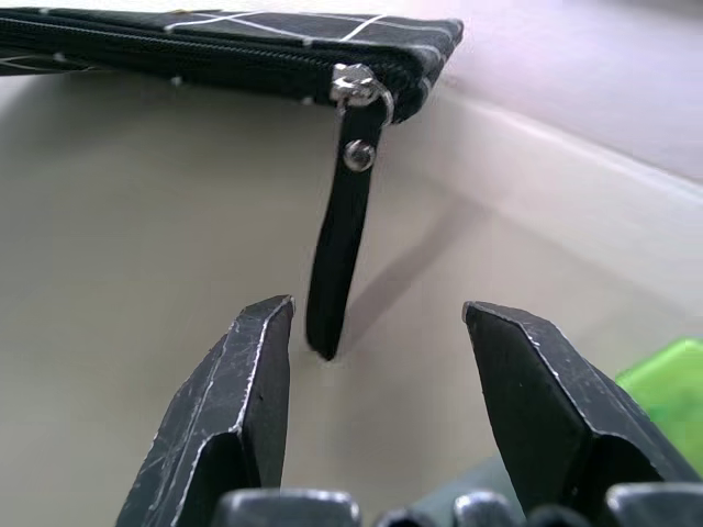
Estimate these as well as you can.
farthest of pixel [309, 66] and pixel [497, 198] = pixel [497, 198]
distance from camera to pixel [602, 333] (m) = 0.12
pixel [366, 387] behind pixel [522, 313] (depth) (m) = 0.03
estimated depth of pixel [568, 503] (m) = 0.06
pixel [272, 486] distance from lens (m) = 0.07
